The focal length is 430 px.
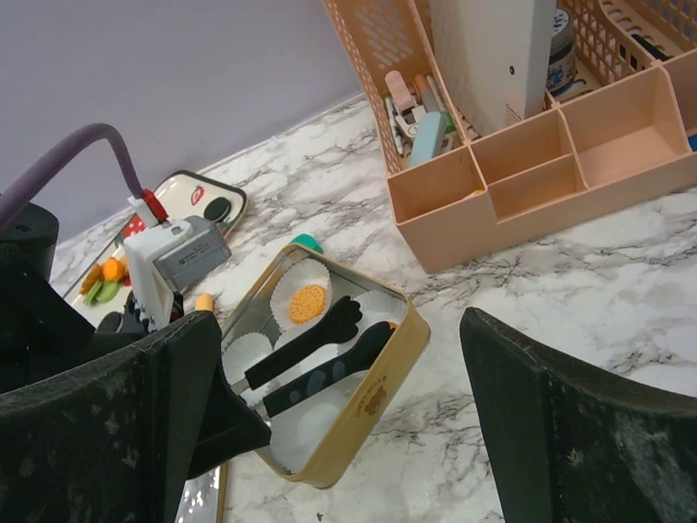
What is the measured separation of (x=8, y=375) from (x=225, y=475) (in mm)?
269

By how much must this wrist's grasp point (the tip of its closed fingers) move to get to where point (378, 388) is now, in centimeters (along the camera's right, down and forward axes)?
(2.8, 8.6, 21.5)

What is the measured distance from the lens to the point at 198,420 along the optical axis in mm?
130

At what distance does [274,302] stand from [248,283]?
0.09 metres

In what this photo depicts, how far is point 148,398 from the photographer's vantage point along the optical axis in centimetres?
9.9

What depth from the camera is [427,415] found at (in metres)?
0.37

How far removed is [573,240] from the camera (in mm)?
392

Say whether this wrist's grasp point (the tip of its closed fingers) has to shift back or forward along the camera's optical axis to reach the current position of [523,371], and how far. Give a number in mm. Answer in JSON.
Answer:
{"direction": "back", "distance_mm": 56}

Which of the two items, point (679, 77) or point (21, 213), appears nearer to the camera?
point (21, 213)

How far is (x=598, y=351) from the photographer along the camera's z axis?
0.33 meters

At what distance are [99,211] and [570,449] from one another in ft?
3.13

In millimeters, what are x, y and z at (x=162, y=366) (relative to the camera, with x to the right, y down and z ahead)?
(-48, 26, 107)

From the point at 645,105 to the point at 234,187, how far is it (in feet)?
1.73

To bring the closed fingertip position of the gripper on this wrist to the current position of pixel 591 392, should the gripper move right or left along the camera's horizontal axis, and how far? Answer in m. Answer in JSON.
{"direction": "right", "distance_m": 0.047}

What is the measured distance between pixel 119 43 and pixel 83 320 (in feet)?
1.73

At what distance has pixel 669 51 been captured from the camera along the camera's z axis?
0.45 meters

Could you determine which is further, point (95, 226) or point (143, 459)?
point (95, 226)

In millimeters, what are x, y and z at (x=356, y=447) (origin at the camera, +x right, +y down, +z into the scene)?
(4, 159, 371)

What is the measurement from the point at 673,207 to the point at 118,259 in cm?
73.3

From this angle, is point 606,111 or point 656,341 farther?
point 606,111

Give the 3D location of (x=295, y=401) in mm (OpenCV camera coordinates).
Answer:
(-43, 105, 326)

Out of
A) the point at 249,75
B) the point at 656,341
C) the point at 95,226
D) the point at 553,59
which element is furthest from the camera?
the point at 95,226

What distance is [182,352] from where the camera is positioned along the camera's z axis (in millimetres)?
119

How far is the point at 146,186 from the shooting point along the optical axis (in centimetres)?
80.5

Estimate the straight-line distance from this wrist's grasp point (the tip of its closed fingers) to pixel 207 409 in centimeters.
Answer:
17.0

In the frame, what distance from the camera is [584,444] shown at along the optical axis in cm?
6.9

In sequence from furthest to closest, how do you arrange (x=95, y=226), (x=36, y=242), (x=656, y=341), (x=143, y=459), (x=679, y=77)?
(x=95, y=226)
(x=679, y=77)
(x=656, y=341)
(x=36, y=242)
(x=143, y=459)
